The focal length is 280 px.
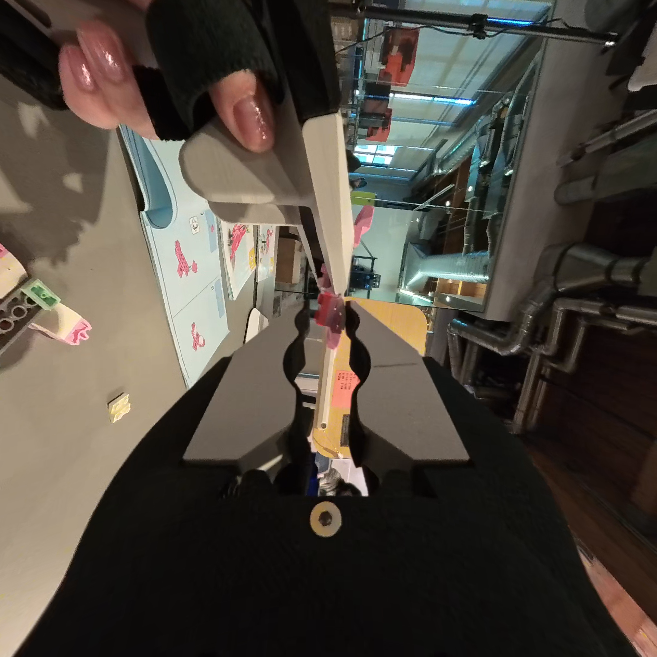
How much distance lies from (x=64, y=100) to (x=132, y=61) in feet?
0.13

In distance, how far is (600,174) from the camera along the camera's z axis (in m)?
2.10

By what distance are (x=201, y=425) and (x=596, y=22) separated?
13.119 feet

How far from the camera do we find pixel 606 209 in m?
2.57

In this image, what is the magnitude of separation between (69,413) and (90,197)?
0.14 metres

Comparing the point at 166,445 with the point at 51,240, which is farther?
the point at 51,240

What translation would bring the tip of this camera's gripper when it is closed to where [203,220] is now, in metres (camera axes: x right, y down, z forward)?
(-0.140, -0.108, 0.157)

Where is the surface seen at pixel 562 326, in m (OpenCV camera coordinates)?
(2.077, -0.014, 2.444)

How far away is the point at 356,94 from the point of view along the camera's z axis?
3804 millimetres

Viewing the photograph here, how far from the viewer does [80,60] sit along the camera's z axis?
0.10 m

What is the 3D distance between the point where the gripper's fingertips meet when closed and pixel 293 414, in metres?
0.09

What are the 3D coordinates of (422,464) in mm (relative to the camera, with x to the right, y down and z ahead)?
(22, 31, 63)

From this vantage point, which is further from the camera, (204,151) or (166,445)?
(204,151)

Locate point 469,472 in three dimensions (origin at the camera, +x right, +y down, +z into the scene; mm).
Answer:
(32, 32, 62)

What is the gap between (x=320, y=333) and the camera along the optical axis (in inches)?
163.32

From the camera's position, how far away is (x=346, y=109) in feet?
13.26

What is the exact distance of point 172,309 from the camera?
0.898 feet

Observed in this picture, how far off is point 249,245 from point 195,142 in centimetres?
39.3

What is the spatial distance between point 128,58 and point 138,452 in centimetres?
12.8

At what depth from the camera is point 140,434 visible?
9.90 inches

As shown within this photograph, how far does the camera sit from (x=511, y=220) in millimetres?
2660

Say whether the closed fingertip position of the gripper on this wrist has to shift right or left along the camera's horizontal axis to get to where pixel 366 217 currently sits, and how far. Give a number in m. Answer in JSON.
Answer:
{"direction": "right", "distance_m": 0.018}

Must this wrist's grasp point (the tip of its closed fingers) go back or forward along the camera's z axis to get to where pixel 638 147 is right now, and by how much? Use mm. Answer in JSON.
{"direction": "forward", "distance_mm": 1702}

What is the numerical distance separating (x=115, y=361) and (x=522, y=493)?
0.26 meters

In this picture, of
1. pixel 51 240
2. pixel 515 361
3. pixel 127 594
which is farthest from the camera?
pixel 515 361

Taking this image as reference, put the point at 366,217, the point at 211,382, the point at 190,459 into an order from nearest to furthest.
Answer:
the point at 190,459
the point at 211,382
the point at 366,217

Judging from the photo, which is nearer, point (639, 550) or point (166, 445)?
point (166, 445)
